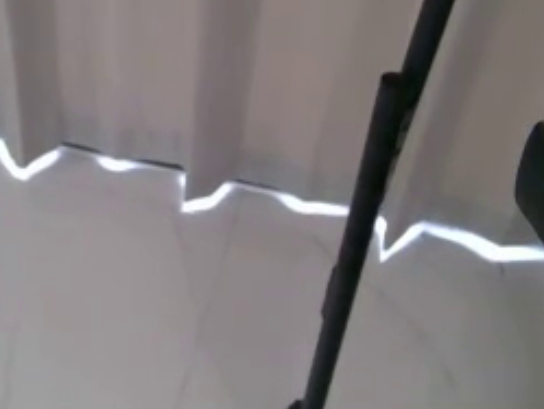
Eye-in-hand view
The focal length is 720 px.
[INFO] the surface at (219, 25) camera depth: 1.33m
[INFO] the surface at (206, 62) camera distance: 1.36m
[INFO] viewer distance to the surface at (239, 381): 1.25m
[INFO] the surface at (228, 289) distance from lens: 1.40m
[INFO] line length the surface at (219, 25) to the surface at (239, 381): 0.65m
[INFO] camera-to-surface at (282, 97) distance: 1.47m
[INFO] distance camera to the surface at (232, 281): 1.42m
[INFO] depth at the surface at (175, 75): 1.44m
